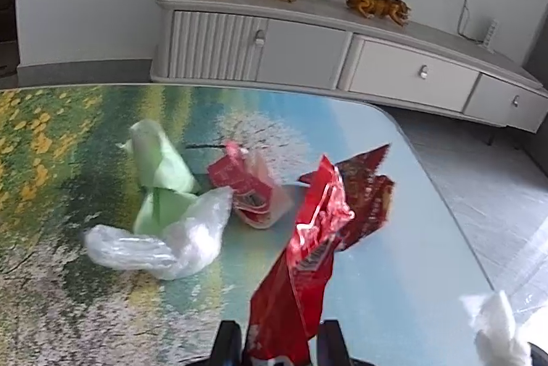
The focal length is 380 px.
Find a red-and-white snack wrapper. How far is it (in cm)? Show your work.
Pixel: (262, 201)
Edges: (224, 154), (277, 220)
Span in pixels = sqrt((277 - 224)^2 + (220 - 154)^2) = 85 px
True span ≈ 6.8 cm
Distance from the camera = focal length * true span / span in pixels = 380 * 6.8 / 85 = 30.4 cm
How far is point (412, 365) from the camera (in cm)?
22.9
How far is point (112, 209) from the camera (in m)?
0.271
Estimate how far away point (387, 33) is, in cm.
114.0
